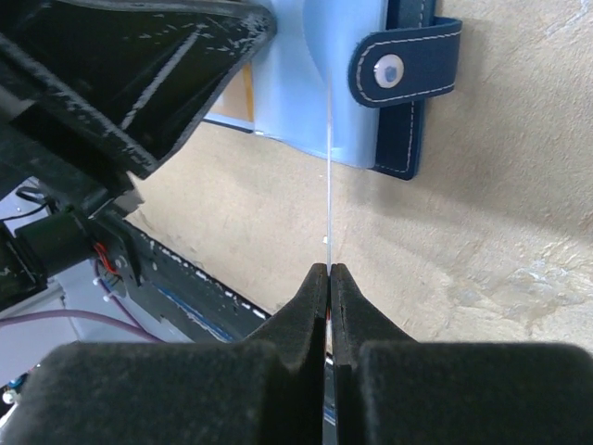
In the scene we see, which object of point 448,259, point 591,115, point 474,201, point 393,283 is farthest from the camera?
point 393,283

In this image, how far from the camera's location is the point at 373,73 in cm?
11.8

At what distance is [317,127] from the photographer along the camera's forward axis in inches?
6.70

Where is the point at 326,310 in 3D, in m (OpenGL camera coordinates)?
(0.008, -0.023, -0.103)

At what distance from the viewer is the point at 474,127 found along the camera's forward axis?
144 mm

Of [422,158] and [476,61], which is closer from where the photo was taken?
[476,61]

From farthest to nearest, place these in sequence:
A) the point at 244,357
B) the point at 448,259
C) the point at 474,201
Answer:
the point at 448,259
the point at 474,201
the point at 244,357

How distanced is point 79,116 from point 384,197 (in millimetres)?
125

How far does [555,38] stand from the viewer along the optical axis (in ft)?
0.379

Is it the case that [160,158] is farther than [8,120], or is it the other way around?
[160,158]

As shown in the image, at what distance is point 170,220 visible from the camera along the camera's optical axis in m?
0.357

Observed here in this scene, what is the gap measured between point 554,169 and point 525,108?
0.077 feet

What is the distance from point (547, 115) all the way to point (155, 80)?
0.140 m

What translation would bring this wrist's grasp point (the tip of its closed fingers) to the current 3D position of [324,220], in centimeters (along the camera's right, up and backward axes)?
(0.4, 1.9, -7.5)

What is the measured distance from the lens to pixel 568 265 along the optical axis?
0.466 feet

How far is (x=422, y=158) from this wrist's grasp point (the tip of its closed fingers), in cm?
6.2

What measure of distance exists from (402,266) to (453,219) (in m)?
0.042

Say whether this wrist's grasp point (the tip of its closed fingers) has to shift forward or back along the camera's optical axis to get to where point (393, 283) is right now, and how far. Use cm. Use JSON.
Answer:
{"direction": "forward", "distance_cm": 6.0}

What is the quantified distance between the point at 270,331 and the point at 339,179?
0.128 m

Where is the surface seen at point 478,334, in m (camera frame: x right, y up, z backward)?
(0.088, -0.054, -0.185)

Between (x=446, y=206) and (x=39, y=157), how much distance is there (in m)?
0.147

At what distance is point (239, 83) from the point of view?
206mm

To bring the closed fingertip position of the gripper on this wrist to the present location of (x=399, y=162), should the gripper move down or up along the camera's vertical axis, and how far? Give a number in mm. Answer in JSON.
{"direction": "up", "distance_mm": 42}

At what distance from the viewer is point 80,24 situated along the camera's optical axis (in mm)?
134

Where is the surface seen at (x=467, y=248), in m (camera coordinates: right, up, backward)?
(0.074, -0.012, -0.169)

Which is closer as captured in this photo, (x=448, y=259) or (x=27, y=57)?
(x=27, y=57)

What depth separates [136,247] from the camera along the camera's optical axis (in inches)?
17.14
